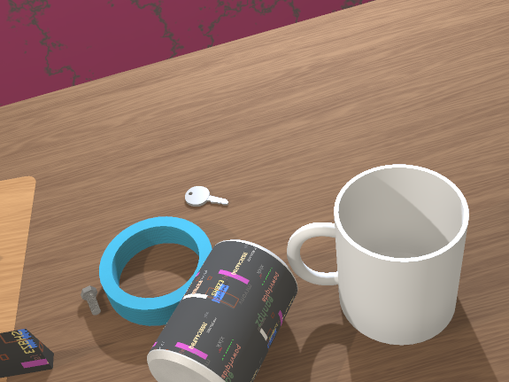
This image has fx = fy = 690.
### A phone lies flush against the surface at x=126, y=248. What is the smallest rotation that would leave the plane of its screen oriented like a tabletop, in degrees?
89°.

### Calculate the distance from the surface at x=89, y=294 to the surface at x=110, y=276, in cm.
2.6 centimeters.

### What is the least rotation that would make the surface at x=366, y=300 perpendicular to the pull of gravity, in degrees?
90°.

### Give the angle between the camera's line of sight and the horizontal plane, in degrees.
46°.

